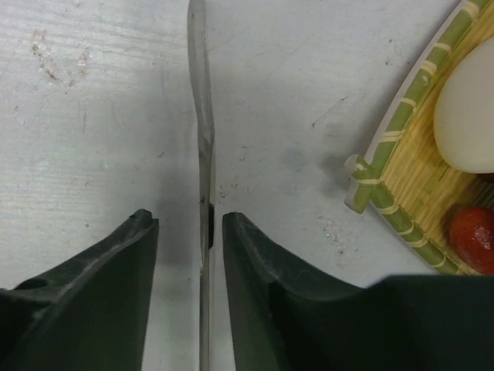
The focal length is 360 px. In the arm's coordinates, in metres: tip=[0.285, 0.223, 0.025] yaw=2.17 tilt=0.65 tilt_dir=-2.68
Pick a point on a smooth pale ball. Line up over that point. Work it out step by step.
Smooth pale ball: at (491, 111)
Spot straight below the gripper: (184, 202)
Error right in the picture: about 0.108 m
Error up in the picture: about 0.043 m
Picture right, in the arm's axes = (cos(yaw), sin(yaw)) = (cos(2.17), sin(2.17)) = (-0.564, 0.826)
Picture up, in the arm's axes = (-sin(yaw), cos(yaw)) = (-0.826, -0.564)
Move = error right * picture right + error up * picture up = 0.108 * (-0.564, 0.826) + 0.043 * (-0.826, -0.564) = (-0.096, 0.065) m
Goal = tip + move = (0.285, 0.223) + (-0.096, 0.065) = (0.189, 0.288) m
Length of the move = sqrt((-0.096)^2 + 0.065^2) = 0.116 m
Lined up before moving (within 0.02 m)? 0.116 >= 0.02, so no
